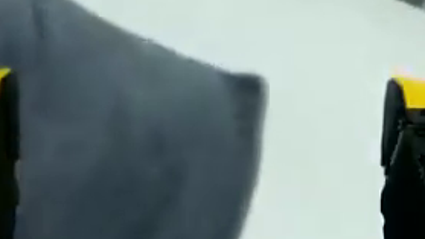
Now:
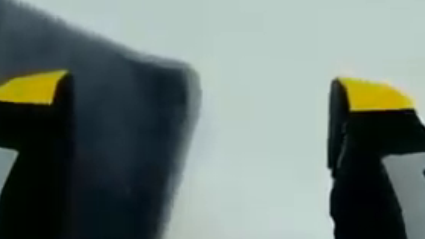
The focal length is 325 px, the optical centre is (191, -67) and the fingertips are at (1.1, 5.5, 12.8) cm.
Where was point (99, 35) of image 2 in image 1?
[190, 55]
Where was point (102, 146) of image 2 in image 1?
[199, 134]
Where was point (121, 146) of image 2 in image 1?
[215, 134]
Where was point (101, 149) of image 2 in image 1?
[198, 136]
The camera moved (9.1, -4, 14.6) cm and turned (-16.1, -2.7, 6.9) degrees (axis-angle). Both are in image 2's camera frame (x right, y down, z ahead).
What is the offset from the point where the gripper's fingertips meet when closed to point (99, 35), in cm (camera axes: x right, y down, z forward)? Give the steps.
Match in image 1: (190, 55)
Lens distortion: significant, but it mostly cancels in the depth
Corrected for the turn = (190, 55) rotated by (16.1, 2.7, -6.9) degrees = (213, -43)
Parallax in x = 213 - 99 = 114 px
Pixels from centre = 213 - 191 = 22 px
Depth = (focal length · move right - pixels from centre · move ahead) / parallax = (325 · 9.1 - 22 · 14.6) / 114 = (2957.5 - 321.2) / 114 = 2636.3 / 114 = 23.1 cm
Right of the camera ≈ -7.0 cm
Down from the camera ≈ 7.8 cm
Offset = (right, down, depth) - fingertips = (-7.0, 7.8, 23.1) - (1.1, 5.5, 12.8) = (-8.1, 2.3, 10.3) cm
Between the fingers? no
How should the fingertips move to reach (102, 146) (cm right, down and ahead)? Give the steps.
Match in image 1: (199, 134)
Lens distortion: too large to triangulate
Depth by eye ≈ 15.6 cm
Right of the camera ≈ -5.3 cm
Down from the camera ≈ 12.6 cm
Offset = (right, down, depth) - fingertips = (-5.3, 12.6, 15.6) - (1.1, 5.5, 12.8) = (-6.4, 7.1, 2.8) cm
Between the fingers? no
